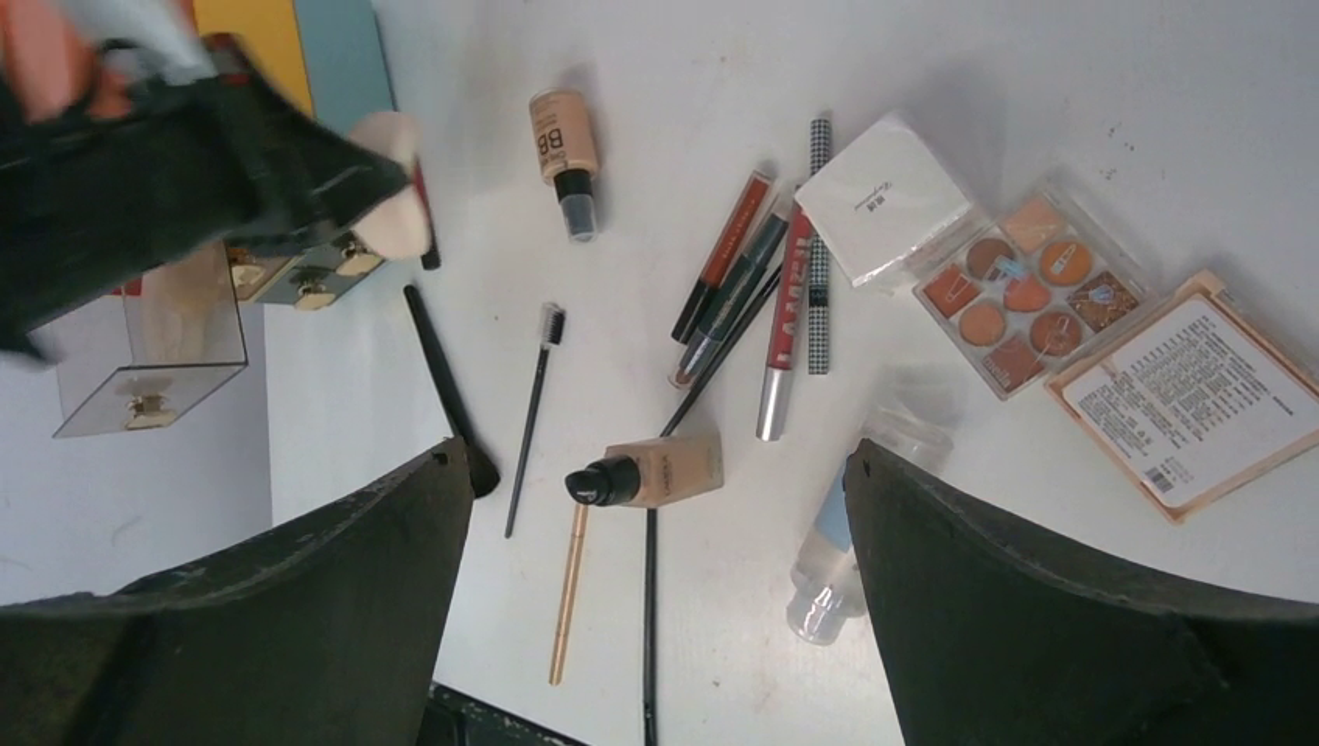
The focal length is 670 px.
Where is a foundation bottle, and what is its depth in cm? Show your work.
Position in the image: (652, 473)
Endpoints: (639, 443), (650, 508)
Size in pixels = √((650 − 639)² + (508 − 443)²) = 66 px
Real size ≈ 3.3 cm
Depth = focal length × real size ÷ size in pixels = 670 × 3.3 ÷ 66 = 33.5 cm
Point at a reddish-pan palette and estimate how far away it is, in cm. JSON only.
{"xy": [1032, 291], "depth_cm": 28.2}
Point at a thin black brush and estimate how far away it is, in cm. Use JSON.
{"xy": [551, 314], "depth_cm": 46.3}
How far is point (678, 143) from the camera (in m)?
0.398
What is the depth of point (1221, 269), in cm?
24.8
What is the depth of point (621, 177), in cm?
42.5
